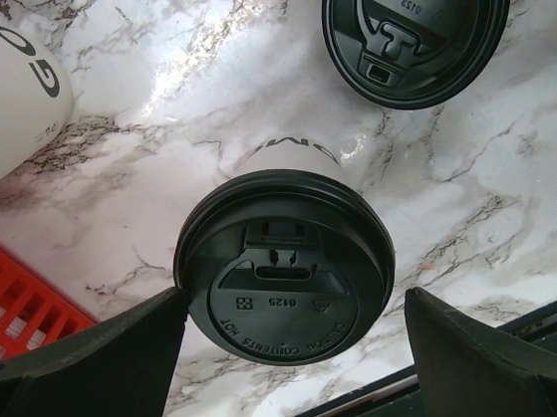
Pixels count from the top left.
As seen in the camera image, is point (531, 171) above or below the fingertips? above
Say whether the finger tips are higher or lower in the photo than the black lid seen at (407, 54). lower
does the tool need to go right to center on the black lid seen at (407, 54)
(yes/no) yes
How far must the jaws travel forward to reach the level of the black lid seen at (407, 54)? about 13.1 centimeters
